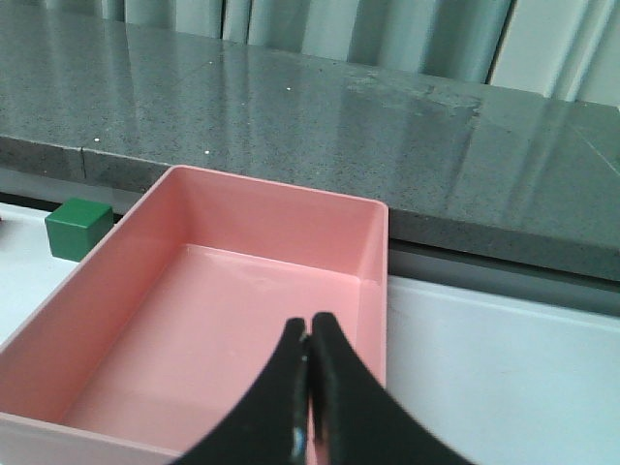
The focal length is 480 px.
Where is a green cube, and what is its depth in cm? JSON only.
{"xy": [80, 222], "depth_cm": 50.4}
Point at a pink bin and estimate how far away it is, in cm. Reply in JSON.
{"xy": [149, 343], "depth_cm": 43.3}
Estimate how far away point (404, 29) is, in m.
1.047
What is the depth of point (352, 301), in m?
0.520
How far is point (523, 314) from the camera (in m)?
0.549
